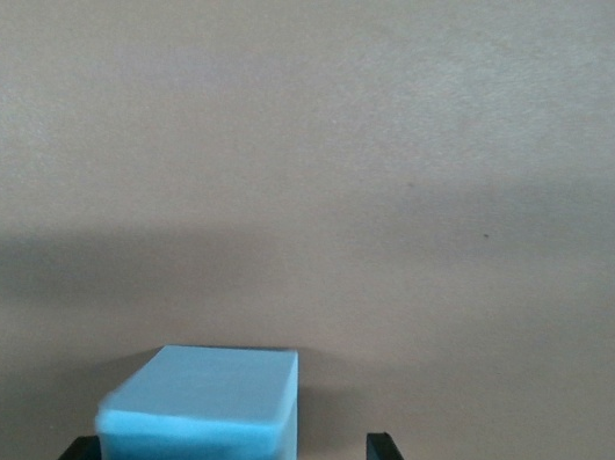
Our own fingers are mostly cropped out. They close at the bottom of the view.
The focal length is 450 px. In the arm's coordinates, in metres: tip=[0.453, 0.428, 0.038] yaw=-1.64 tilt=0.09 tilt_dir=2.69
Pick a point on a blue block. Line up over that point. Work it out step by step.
Blue block: pixel (204, 406)
Spot straight below the gripper: (235, 443)
Error right in the image ~ -0.007 m
Error up in the image ~ 0.027 m
Image right, in the arm's axes = (cos(yaw), sin(yaw)) = (cos(-1.64), sin(-1.64)) = (-0.069, -0.998)
Image up, in the arm's axes = (-sin(yaw), cos(yaw)) = (0.998, -0.069)
Move = error right * image right + error up * image up = -0.007 * (-0.069, -0.998) + 0.027 * (0.998, -0.069) = (0.027, 0.005) m
New position = tip + move = (0.453, 0.428) + (0.027, 0.005) = (0.480, 0.433) m
Length of the move = sqrt(0.027**2 + 0.005**2) = 0.027 m
Already lined up (within 0.02 m)? 0.027 >= 0.02, so no
